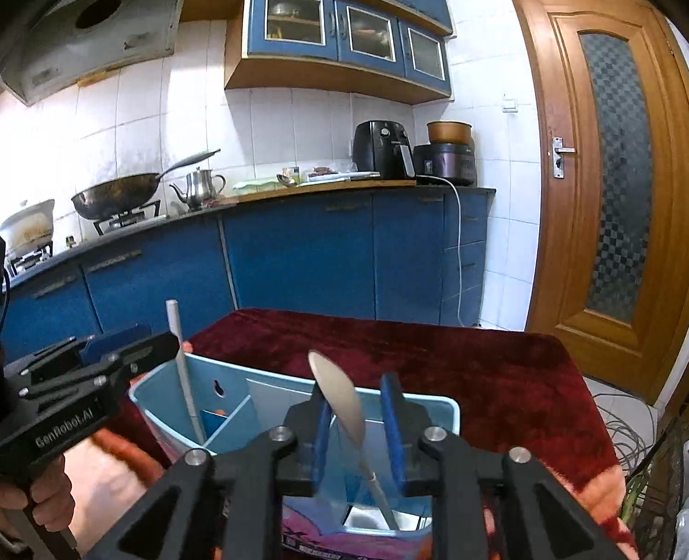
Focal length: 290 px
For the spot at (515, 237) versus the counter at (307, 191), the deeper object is the spot at (515, 237).
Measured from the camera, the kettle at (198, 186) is nine hundred twenty-five millimetres away.
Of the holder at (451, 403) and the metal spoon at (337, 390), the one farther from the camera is the holder.
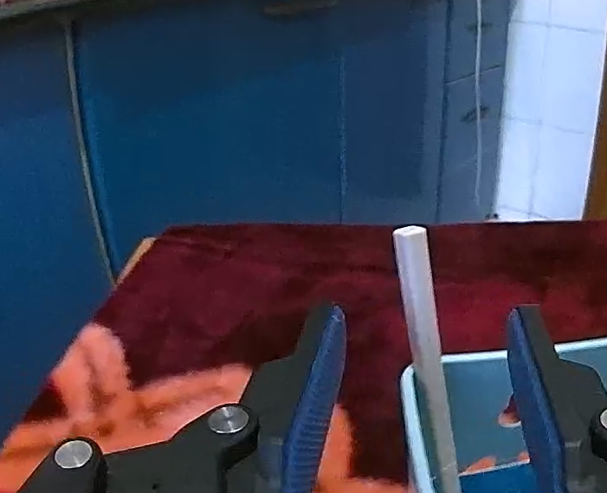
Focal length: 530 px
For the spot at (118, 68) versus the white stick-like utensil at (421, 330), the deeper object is the spot at (118, 68).
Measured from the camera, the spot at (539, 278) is three hundred forty-eight millimetres away.
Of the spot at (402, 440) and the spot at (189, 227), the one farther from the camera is the spot at (189, 227).
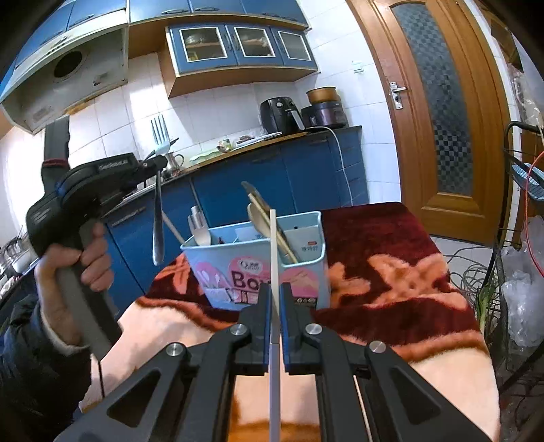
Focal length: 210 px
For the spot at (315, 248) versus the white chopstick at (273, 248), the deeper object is the spot at (315, 248).
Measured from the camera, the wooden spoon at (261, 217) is two hundred sixty-three millimetres away.
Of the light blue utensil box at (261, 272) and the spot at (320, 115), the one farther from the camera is the spot at (320, 115).
